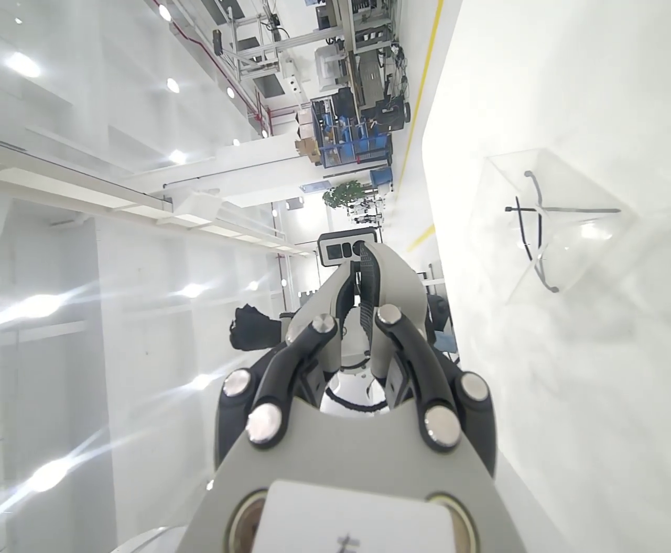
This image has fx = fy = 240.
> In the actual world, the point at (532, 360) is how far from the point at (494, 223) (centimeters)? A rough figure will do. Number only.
15
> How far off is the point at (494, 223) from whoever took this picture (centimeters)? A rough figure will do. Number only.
27
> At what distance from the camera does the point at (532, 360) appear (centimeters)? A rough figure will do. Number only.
23
